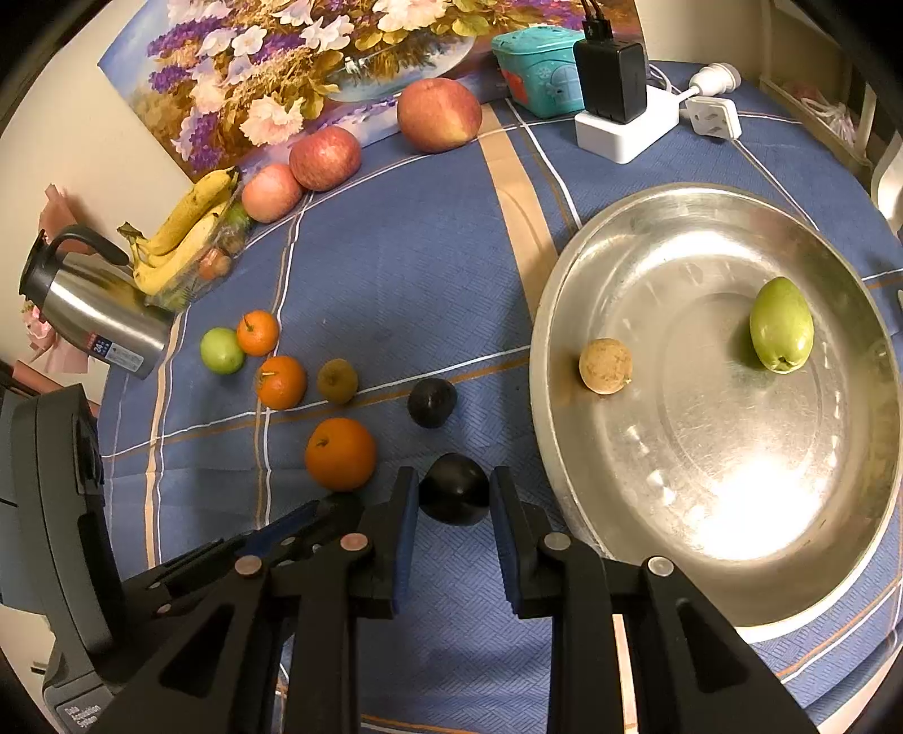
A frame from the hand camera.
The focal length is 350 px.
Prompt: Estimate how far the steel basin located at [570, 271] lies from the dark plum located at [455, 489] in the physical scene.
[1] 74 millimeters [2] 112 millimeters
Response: 2

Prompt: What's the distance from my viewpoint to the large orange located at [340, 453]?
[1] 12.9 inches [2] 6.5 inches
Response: 2

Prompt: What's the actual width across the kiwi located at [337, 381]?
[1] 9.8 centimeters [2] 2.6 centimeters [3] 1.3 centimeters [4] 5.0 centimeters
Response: 2

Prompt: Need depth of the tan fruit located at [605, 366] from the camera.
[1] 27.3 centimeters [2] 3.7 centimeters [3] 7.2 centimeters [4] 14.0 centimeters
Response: 4

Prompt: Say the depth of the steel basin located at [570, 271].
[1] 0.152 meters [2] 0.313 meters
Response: 1

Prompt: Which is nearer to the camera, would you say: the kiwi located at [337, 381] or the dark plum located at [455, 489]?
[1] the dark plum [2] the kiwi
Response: 1

